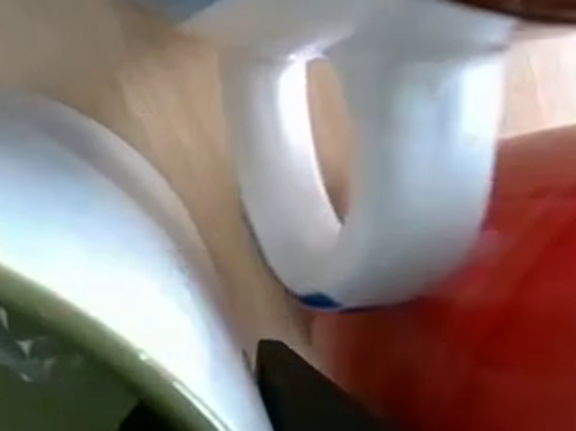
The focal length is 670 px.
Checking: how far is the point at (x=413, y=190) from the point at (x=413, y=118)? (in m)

0.008m

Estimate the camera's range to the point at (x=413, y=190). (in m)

0.078m

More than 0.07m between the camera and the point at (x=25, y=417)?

yes

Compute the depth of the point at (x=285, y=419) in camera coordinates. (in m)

0.078m

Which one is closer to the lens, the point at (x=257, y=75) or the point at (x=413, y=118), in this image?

the point at (x=413, y=118)

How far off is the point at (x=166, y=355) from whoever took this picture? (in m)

0.061m

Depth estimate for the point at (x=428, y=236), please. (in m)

0.080m

